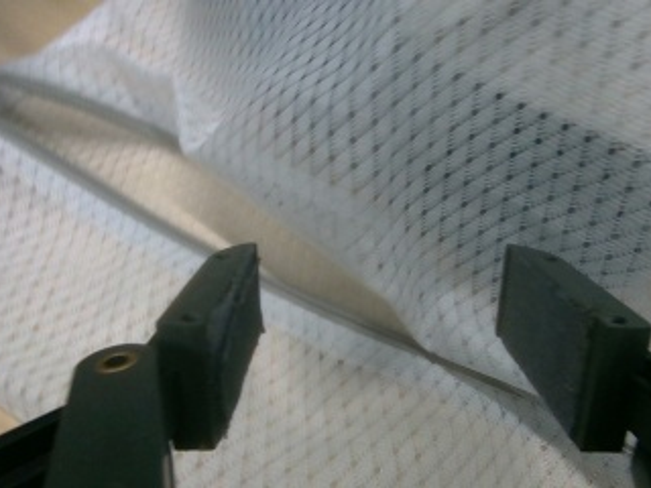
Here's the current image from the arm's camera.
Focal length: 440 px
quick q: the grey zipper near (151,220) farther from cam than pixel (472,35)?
yes
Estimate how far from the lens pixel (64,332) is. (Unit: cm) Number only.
15.6
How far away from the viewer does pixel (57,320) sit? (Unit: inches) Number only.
6.2
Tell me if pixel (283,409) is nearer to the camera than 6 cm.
no
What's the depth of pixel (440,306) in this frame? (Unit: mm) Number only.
146
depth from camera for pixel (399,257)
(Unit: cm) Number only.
14.8
